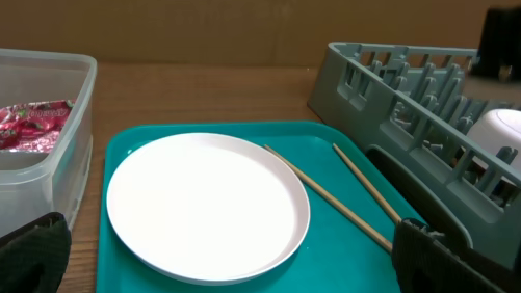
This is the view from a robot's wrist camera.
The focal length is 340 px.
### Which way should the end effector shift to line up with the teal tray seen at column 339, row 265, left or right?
right

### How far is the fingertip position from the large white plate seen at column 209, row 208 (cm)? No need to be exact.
23

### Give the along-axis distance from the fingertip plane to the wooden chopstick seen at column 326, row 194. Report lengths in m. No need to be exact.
0.21

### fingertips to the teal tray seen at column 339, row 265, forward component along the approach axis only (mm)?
133

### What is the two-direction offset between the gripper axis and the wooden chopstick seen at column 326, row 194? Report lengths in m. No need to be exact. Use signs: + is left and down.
(-0.10, 0.17)

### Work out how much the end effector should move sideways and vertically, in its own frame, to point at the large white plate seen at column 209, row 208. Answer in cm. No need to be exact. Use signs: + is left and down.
(2, 15)

